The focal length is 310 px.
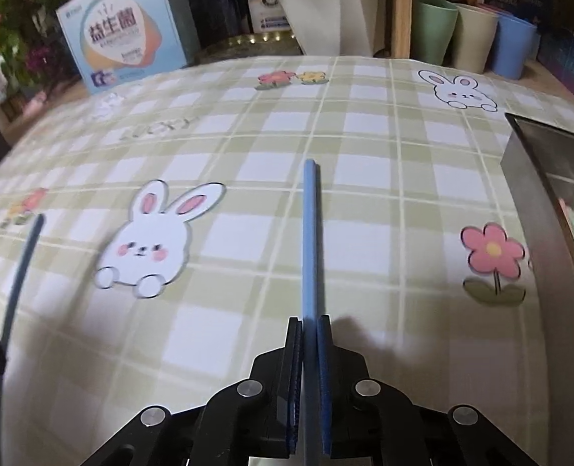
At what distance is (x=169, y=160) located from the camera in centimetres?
23.6

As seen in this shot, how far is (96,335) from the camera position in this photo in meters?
0.143

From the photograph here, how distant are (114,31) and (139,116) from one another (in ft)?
1.028

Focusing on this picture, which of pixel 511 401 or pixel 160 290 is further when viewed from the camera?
pixel 160 290

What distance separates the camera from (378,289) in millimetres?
140

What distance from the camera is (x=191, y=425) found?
2.69 inches

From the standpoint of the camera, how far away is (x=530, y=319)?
11.4cm

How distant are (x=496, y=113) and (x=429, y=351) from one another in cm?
25.3

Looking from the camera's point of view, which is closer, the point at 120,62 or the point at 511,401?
the point at 511,401

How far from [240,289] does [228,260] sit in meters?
0.020

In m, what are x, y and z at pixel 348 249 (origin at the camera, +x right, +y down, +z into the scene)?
(0.032, 0.008, 0.157)

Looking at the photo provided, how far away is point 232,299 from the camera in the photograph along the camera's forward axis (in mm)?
148

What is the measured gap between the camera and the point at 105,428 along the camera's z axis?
0.110m

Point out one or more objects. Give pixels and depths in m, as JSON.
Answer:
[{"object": "steel tray", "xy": [549, 233], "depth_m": 0.113}]

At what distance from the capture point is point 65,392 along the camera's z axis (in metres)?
0.122

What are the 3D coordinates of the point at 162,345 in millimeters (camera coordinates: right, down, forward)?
(-62, 54, 136)

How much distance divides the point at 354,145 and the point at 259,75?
0.610 ft

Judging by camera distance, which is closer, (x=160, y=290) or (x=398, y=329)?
(x=398, y=329)
